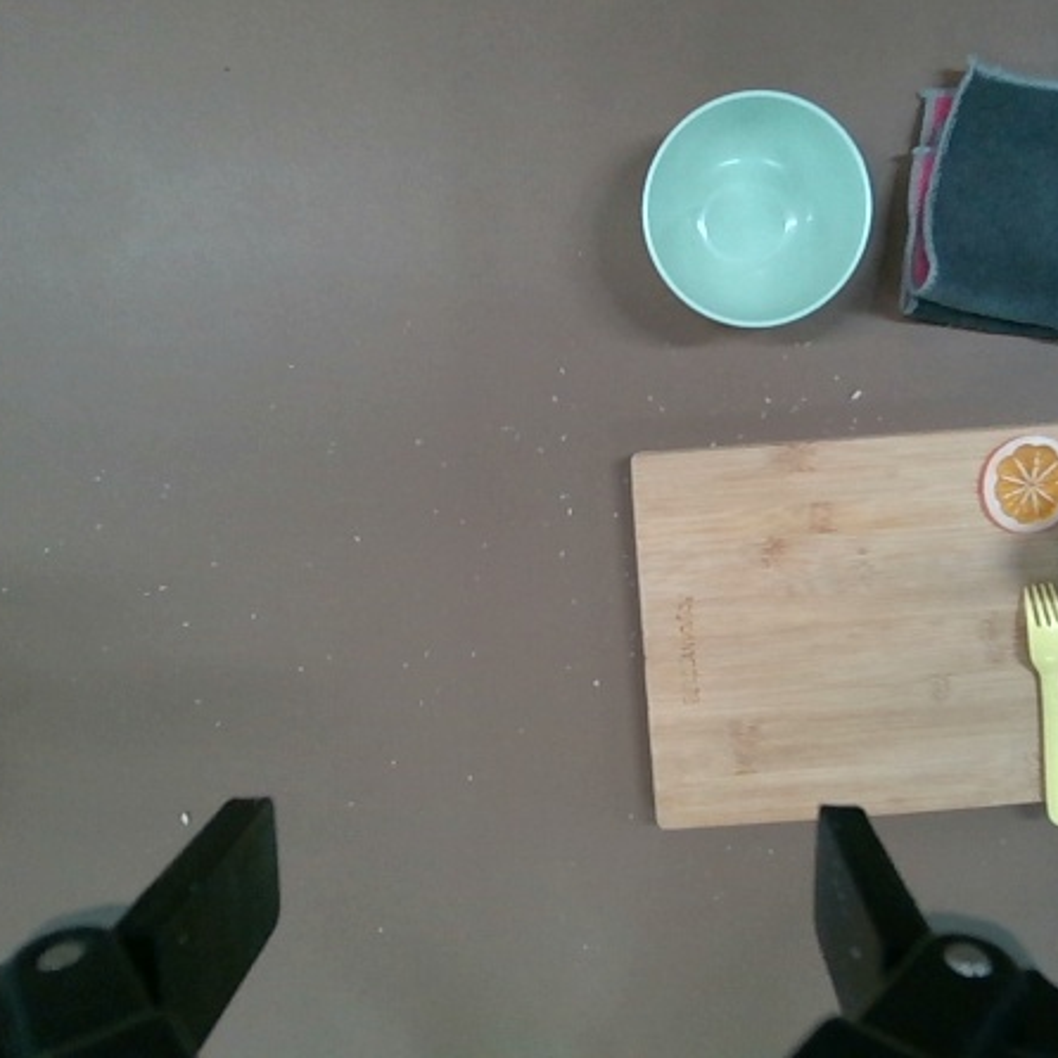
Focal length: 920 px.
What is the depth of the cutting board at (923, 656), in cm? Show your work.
Real span ≈ 23.7 cm
Edge pixels: (907, 435), (935, 809)
Apparent span = √((935 − 907)² + (809 − 435)²) = 375 px
Depth = focal length × real span ÷ apparent span = 920 × 23.7 ÷ 375 = 58.1 cm
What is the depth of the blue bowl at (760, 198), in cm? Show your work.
Real span ≈ 12.0 cm
Edge pixels: (757, 91), (757, 326)
Apparent span = 326 − 91 = 235 px
Depth = focal length × real span ÷ apparent span = 920 × 12.0 ÷ 235 = 47.0 cm
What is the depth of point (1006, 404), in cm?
54.7
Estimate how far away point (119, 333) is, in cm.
54.4
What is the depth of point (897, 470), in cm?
54.0
